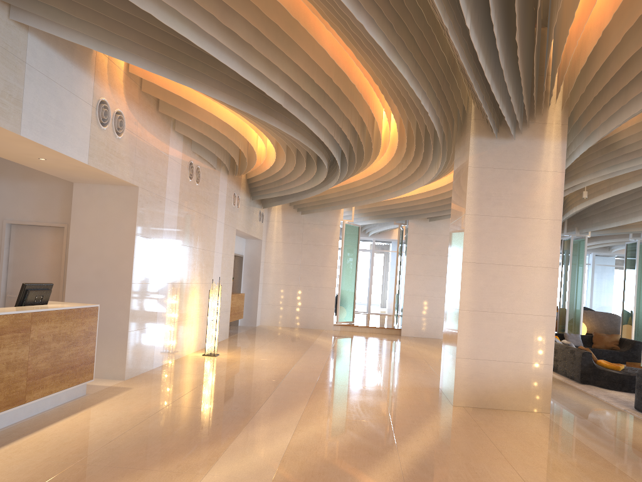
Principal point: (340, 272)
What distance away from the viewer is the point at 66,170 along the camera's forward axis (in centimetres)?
655

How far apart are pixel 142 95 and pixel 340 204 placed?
26.6 ft

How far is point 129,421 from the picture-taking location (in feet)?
18.0

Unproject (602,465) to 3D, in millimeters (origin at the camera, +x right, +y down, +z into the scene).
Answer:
(2395, 1756, 5083)

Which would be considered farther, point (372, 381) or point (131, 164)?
point (372, 381)

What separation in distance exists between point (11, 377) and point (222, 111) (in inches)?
205

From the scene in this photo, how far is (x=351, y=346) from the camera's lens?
43.1 ft

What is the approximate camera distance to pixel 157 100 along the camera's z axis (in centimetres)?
792

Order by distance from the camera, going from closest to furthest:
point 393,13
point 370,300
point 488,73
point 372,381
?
point 393,13 → point 488,73 → point 372,381 → point 370,300

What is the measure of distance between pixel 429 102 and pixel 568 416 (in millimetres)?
4280

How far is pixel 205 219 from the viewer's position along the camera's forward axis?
10692mm

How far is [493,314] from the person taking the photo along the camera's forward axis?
7.23 m

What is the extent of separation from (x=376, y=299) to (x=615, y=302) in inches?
407

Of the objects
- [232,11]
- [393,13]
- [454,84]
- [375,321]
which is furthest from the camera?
[375,321]

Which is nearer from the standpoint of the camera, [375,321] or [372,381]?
[372,381]

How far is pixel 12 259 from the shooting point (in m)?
7.83

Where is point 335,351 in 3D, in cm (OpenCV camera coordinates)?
(-10, 170, 1200)

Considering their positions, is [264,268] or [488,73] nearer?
[488,73]

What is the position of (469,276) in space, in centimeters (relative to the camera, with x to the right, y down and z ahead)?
(169, 4, 725)

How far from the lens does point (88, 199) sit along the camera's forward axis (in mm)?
7494

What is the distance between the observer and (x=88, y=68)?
5.96 metres

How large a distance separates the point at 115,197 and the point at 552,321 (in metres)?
6.01

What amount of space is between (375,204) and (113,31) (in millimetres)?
12043
